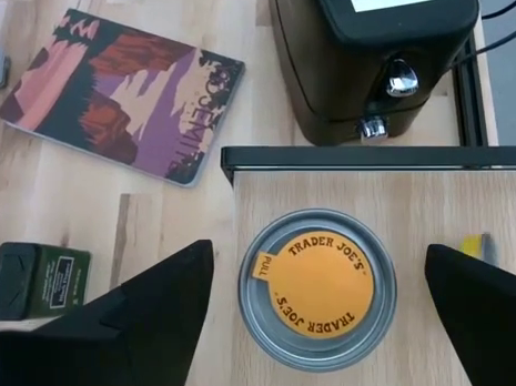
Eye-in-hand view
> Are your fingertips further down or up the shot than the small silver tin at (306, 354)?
Up
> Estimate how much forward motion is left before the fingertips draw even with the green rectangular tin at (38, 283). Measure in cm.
13.8 cm
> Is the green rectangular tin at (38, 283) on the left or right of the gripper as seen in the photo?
Left
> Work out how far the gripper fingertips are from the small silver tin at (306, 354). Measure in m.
0.028 m
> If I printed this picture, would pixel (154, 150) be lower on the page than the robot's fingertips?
No
